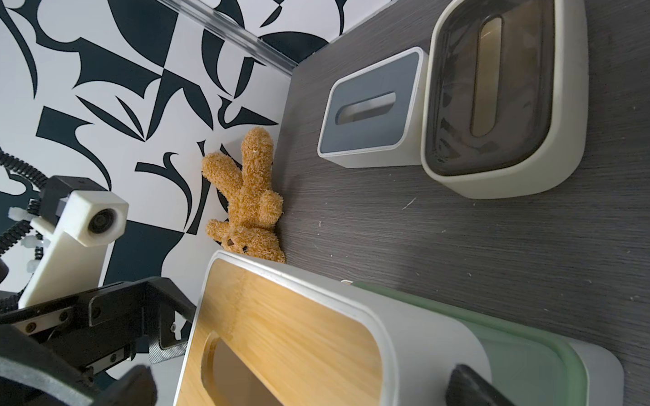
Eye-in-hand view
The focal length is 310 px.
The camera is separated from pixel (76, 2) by 57 centimeters.
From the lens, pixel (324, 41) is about 73 centimeters away.
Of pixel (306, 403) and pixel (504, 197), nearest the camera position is pixel (306, 403).
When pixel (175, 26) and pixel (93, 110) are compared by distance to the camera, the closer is pixel (93, 110).
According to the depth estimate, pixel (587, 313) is 25 centimeters from the camera.
